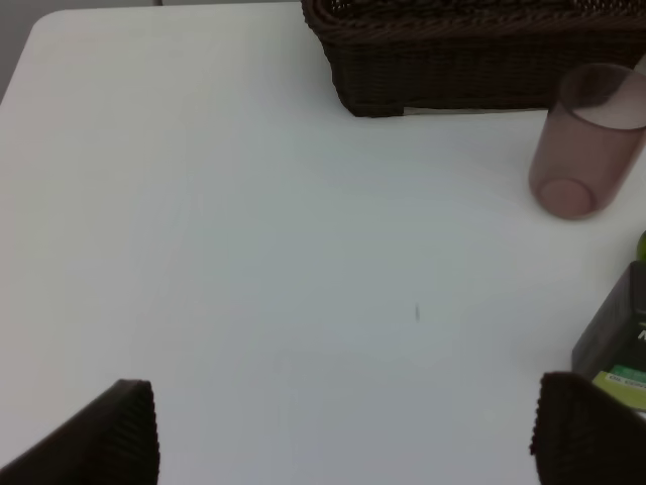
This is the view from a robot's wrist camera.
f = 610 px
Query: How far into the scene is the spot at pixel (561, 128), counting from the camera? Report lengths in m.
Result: That's 0.437 m.
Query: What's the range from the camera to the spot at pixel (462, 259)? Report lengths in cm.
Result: I'd estimate 47.5 cm.
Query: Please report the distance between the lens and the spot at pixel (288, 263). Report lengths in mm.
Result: It's roughly 476 mm from the lens.
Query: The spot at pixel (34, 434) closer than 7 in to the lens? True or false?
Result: false
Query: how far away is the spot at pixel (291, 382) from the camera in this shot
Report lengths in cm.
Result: It's 41.3 cm away.
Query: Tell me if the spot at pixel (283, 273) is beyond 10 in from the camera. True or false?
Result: true
